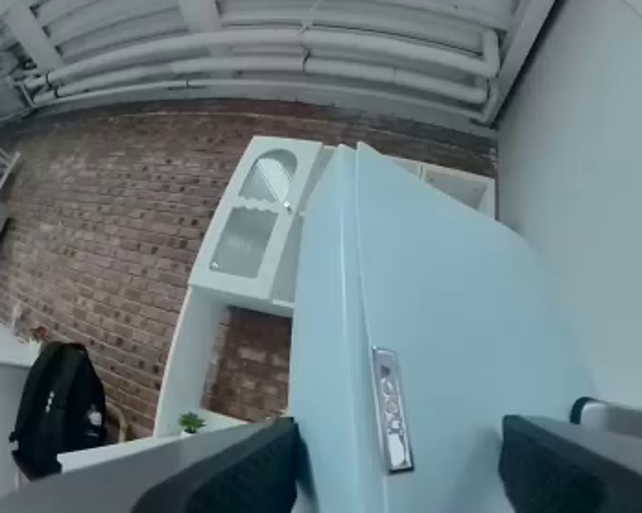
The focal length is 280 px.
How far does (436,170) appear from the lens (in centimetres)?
102.7

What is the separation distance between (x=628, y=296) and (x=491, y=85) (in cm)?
133.7

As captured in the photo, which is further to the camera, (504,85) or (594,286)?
(504,85)

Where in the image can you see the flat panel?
[425,340]

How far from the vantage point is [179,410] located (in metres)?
0.945

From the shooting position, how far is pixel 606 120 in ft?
1.711

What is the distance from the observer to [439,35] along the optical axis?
131.3 centimetres

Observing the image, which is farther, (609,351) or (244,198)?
(244,198)

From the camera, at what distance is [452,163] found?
1418 mm

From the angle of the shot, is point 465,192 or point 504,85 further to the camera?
point 504,85

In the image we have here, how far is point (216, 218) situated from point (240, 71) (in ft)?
4.022

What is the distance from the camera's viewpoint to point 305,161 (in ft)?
3.624

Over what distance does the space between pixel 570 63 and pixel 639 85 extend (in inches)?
19.76

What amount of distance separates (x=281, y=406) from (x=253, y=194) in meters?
0.843

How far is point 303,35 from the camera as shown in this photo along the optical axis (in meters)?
1.309

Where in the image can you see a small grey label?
(390, 410)

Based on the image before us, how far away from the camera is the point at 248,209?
106.4cm

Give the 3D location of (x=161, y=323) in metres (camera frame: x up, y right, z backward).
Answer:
(-0.302, -0.771, -1.304)

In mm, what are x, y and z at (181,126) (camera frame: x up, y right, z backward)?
(870, -975, -1843)
